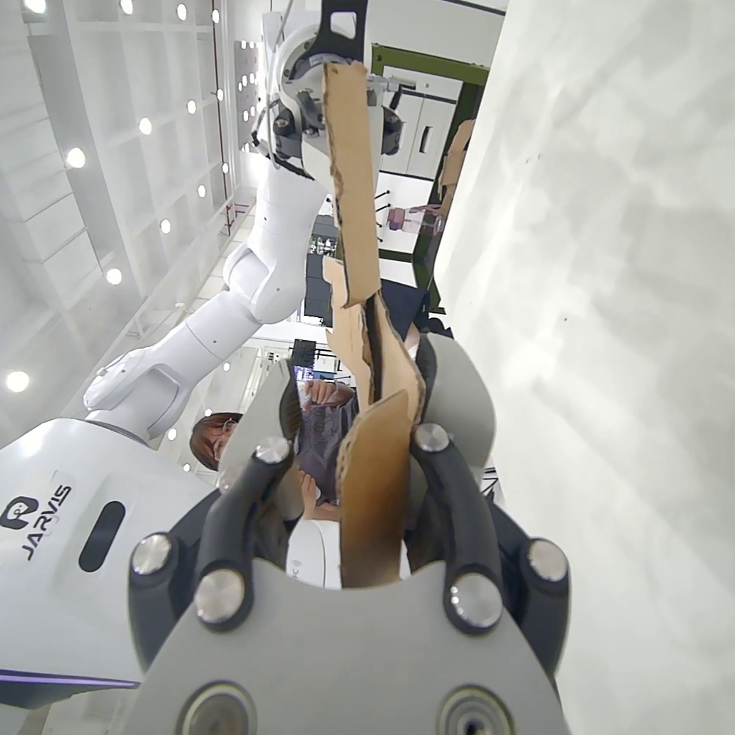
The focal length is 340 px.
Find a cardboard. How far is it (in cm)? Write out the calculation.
Position in the image: (346, 82)
Endpoints: (343, 64), (359, 303)
Size in pixels = √((359 − 343)² + (303 − 64)²) = 240 px
Real size ≈ 7.3 cm
Depth = focal length × real size / size in pixels = 340 × 7.3 / 240 = 10.3 cm
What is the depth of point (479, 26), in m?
1.056
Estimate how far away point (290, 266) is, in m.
0.473
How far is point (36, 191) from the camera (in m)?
3.612
